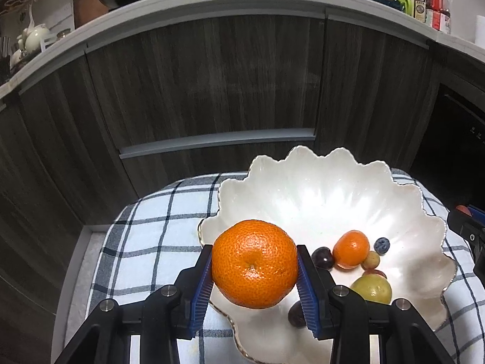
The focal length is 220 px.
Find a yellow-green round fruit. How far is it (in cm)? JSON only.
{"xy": [374, 288], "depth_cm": 16.5}
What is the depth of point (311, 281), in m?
0.080
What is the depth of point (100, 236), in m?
0.819
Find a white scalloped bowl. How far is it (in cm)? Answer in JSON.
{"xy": [318, 198], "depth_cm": 29.4}
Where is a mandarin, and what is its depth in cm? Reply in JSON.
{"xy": [253, 255], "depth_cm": 9.4}
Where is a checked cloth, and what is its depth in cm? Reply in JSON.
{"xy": [152, 241], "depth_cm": 26.2}
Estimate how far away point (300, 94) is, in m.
0.491
